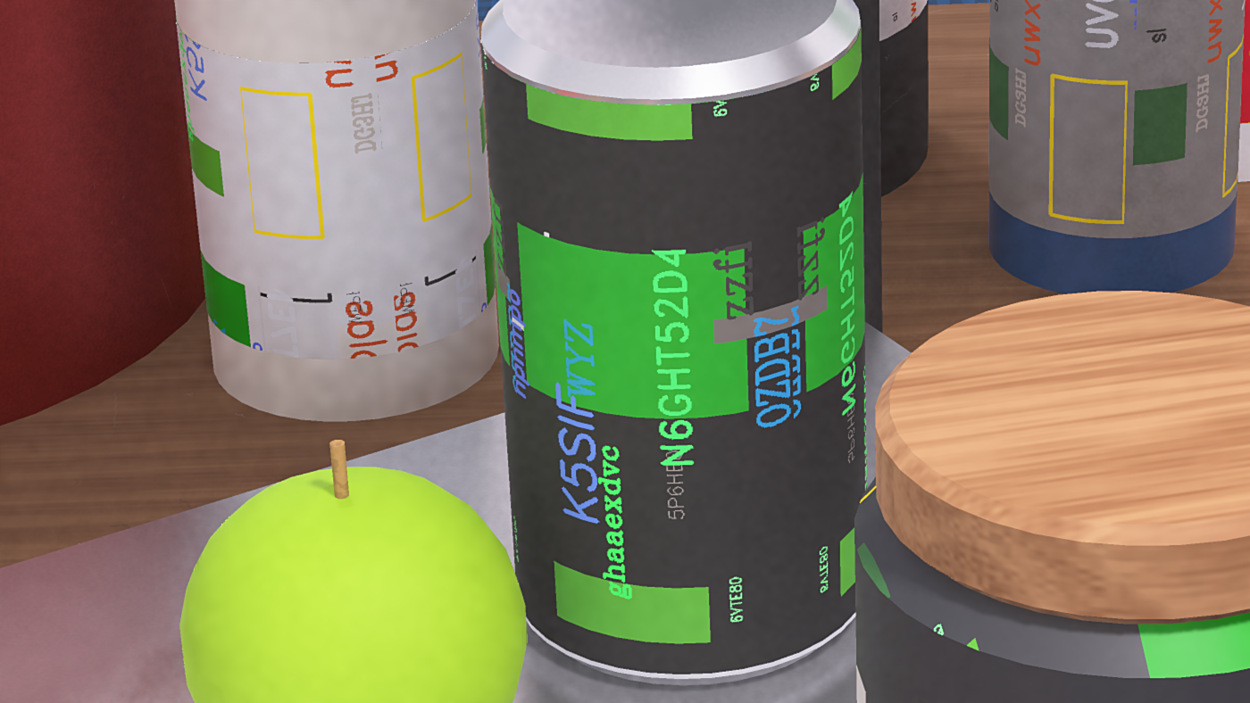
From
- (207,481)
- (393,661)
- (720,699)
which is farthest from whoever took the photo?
(207,481)

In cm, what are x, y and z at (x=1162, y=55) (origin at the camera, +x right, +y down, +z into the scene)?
(11.6, -6.4, 78.4)

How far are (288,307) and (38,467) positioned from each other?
6.2 centimetres

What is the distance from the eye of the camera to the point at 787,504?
0.646m

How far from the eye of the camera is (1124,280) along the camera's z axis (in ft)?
2.653

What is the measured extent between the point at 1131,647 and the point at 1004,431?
0.036 metres

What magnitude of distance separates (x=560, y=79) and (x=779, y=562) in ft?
0.328

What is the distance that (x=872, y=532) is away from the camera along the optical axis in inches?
19.68

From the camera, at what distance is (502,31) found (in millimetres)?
625

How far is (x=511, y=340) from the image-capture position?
0.648m

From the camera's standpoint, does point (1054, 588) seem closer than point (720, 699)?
Yes

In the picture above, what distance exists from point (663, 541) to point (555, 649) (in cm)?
4.3

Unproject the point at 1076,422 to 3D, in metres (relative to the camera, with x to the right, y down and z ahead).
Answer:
(0.061, 0.010, 0.488)

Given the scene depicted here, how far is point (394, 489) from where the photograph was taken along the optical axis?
621 millimetres

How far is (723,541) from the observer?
64.4 centimetres

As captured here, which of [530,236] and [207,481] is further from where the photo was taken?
[207,481]

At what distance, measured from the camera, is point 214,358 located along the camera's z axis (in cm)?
79.3
